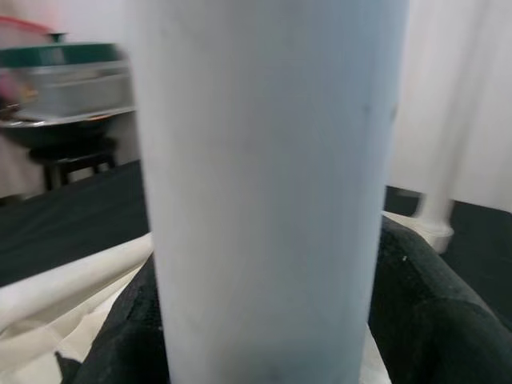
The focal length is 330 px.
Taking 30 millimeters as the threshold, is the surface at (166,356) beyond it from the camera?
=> Yep.
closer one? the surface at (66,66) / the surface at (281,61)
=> The surface at (281,61).
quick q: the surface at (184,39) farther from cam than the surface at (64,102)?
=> Nope.
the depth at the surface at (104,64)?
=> About 859 millimeters.
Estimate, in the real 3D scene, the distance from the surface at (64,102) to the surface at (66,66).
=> About 90 millimeters.
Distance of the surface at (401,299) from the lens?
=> About 64 millimeters.
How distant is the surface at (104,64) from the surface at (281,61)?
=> About 960 millimeters.
